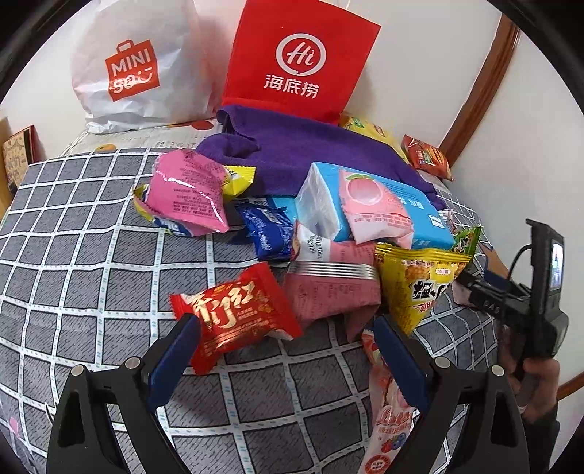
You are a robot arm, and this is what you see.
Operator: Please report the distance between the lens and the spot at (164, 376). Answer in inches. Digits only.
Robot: 2.5
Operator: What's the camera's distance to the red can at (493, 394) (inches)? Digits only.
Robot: not found
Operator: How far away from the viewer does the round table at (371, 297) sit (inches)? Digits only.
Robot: no round table in view
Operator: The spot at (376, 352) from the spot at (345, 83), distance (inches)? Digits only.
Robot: 16.3
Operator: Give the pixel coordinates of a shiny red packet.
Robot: (237, 314)
